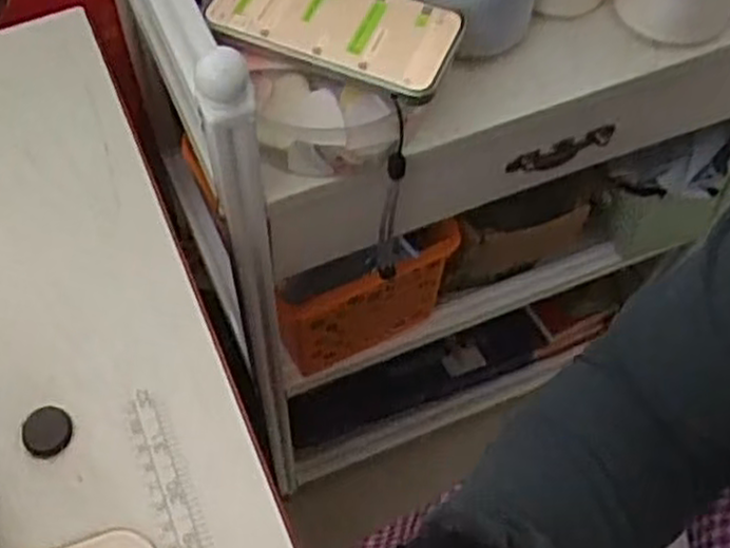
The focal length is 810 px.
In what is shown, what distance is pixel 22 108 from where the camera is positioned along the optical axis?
1.541 ft

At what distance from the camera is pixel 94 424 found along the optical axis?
38.6cm

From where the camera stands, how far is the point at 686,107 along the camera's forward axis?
644 millimetres

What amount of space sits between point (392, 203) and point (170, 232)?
158 millimetres

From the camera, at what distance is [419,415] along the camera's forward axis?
1.060 metres

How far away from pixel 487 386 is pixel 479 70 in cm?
60.5

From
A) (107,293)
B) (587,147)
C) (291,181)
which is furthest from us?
(587,147)

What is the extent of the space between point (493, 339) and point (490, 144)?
0.534 m

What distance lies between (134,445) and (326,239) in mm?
233

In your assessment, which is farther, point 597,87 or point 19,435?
point 597,87

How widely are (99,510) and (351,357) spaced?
426mm

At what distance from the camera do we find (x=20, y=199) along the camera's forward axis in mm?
449

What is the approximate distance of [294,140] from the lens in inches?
18.90

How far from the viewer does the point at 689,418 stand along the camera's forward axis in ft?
1.228

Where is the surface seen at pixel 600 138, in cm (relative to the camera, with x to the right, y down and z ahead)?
(17.1, -9.9, 62.4)

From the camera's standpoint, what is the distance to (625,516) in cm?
36.4

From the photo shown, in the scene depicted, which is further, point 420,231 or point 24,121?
point 420,231

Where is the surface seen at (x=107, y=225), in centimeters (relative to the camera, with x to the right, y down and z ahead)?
(-14.7, -2.8, 44.6)

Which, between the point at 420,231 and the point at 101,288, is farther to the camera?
the point at 420,231

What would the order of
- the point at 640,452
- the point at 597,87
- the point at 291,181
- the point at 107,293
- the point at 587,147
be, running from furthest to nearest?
the point at 587,147, the point at 597,87, the point at 291,181, the point at 107,293, the point at 640,452

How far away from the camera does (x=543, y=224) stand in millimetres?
730

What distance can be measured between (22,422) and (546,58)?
40.9cm

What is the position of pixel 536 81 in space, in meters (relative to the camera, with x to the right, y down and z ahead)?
(0.111, -0.127, 0.554)
